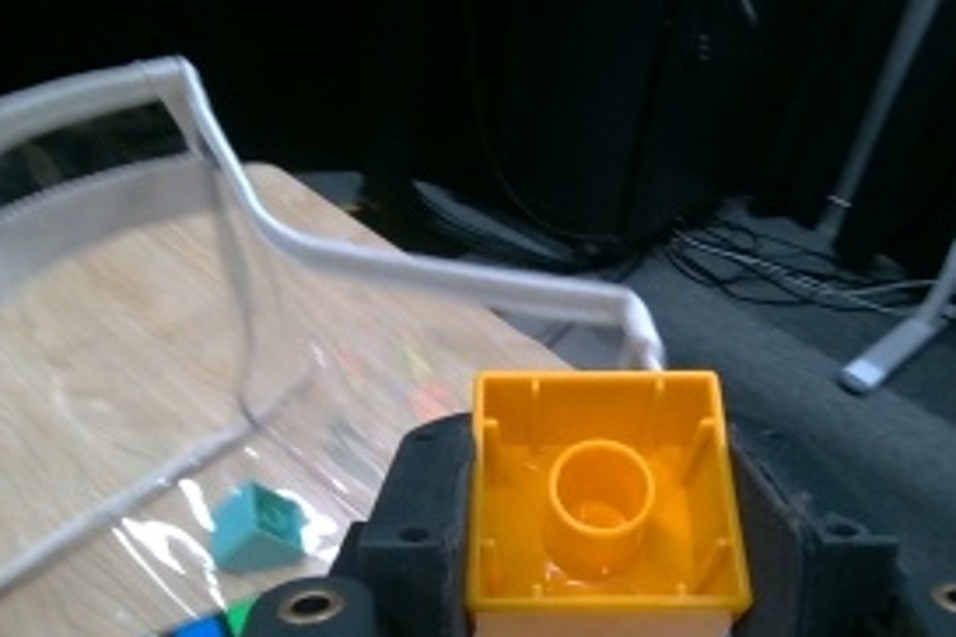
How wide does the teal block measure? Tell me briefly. 1.6 inches or so.
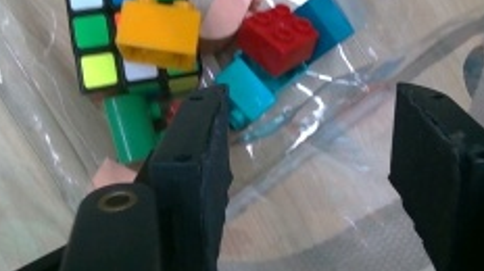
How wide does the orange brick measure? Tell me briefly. 1.3 inches or so.
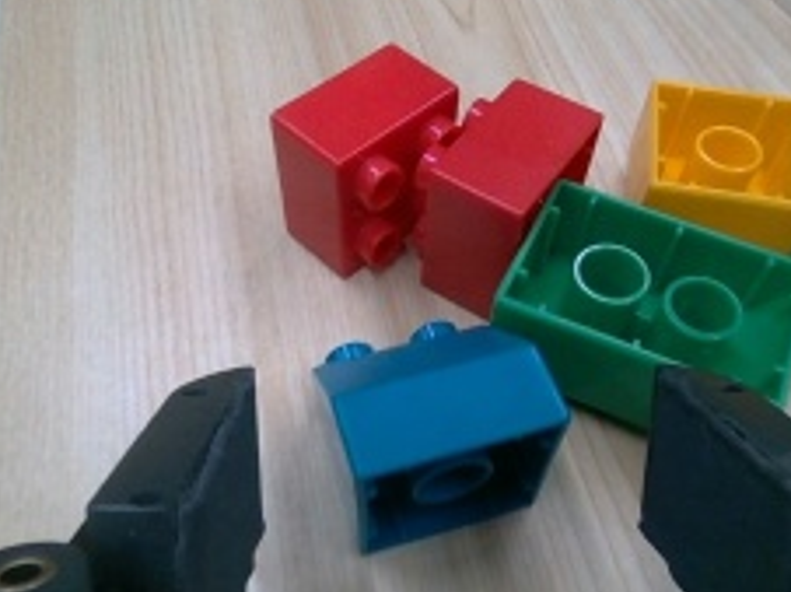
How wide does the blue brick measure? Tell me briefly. 1.2 inches or so.
